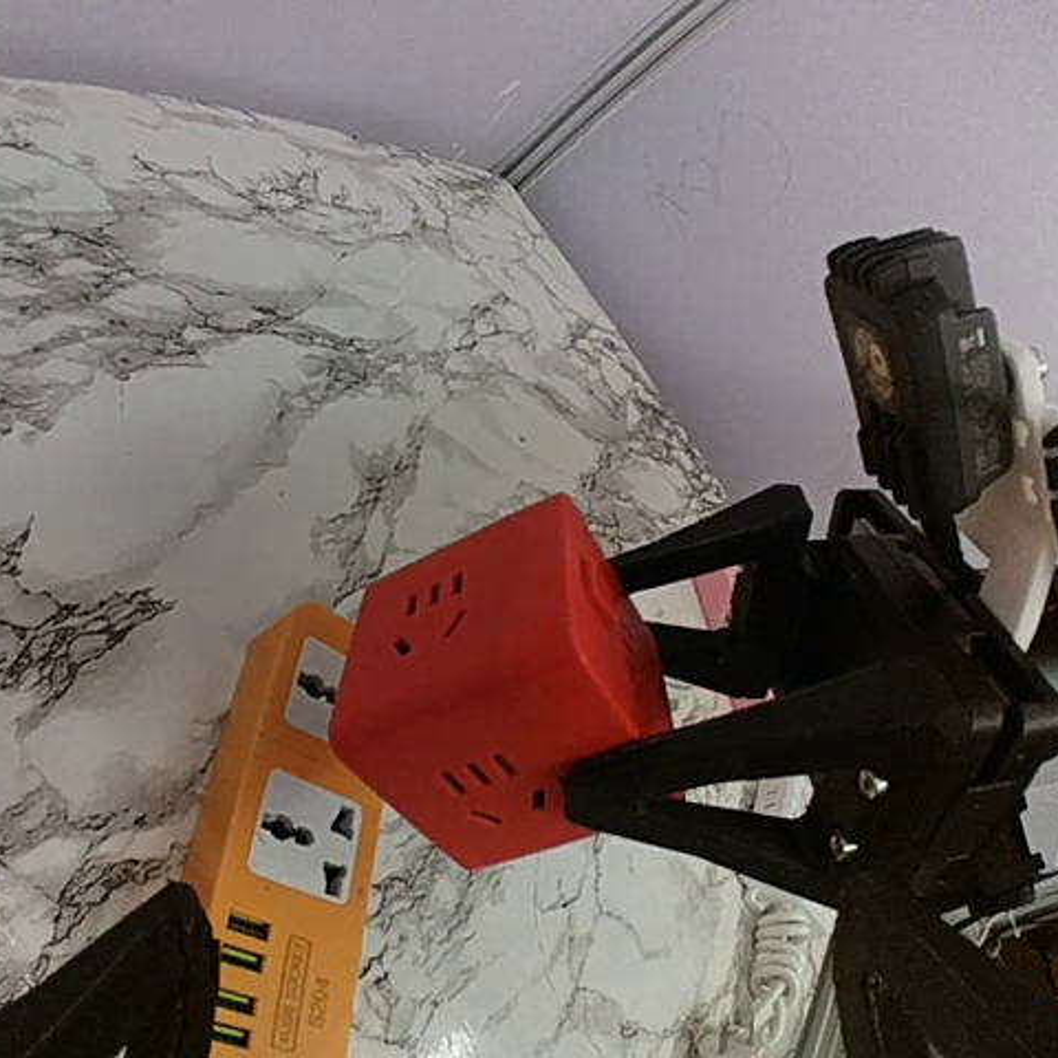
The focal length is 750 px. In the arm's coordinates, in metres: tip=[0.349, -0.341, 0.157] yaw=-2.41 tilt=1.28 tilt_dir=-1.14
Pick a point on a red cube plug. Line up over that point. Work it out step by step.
Red cube plug: at (505, 660)
Going straight down, the gripper lands at: (167, 980)
Gap right in the picture ≈ 0.007 m
Gap up in the picture ≈ 0.054 m
Picture right, in the arm's axes = (cos(yaw), sin(yaw)) = (cos(-2.41), sin(-2.41)) = (-0.744, -0.668)
Picture up, in the arm's axes = (-sin(yaw), cos(yaw)) = (0.668, -0.744)
Move = gap right · picture right + gap up · picture up = 0.007 · (-0.744, -0.668) + 0.054 · (0.668, -0.744) = (0.031, -0.045) m
Goal = tip + move = (0.349, -0.341) + (0.031, -0.045) = (0.380, -0.386) m
Length of the move = √(0.031² + (-0.045)²) = 0.055 m
Lined up to begin with (within 0.02 m)? 0.055 ≥ 0.02, so no
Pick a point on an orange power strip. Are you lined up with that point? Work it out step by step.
Orange power strip: at (278, 869)
Going straight down, the gripper lands at: (167, 980)
Gap right in the picture ≈ 0.017 m
Gap up in the picture ≈ 0.037 m
Picture right, in the arm's axes = (cos(yaw), sin(yaw)) = (cos(-2.41), sin(-2.41)) = (-0.744, -0.668)
Picture up, in the arm's axes = (-sin(yaw), cos(yaw)) = (0.668, -0.744)
Move = gap right · picture right + gap up · picture up = 0.017 · (-0.744, -0.668) + 0.037 · (0.668, -0.744) = (0.012, -0.039) m
Goal = tip + move = (0.349, -0.341) + (0.012, -0.039) = (0.361, -0.380) m
Length of the move = √(0.012² + (-0.039)²) = 0.041 m
Lined up (within 0.02 m)? 0.041 ≥ 0.02, so no
